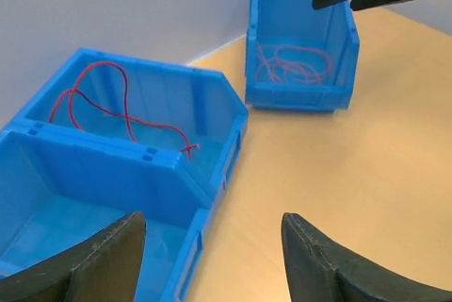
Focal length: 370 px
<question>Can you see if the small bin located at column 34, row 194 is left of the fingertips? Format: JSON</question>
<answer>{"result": true}</answer>
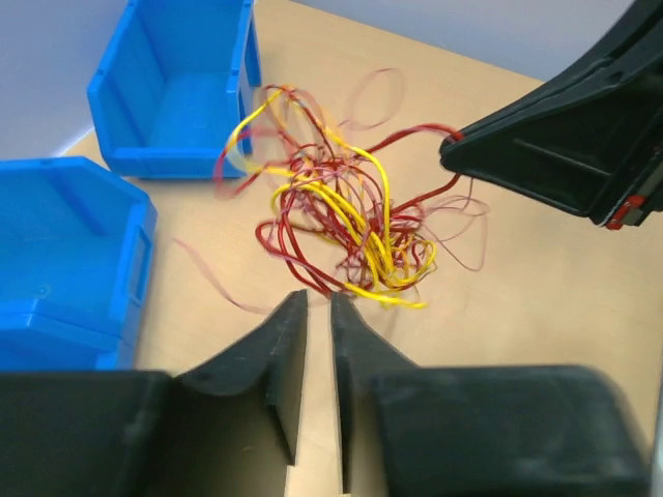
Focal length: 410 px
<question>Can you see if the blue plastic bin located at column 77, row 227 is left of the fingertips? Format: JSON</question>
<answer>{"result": true}</answer>
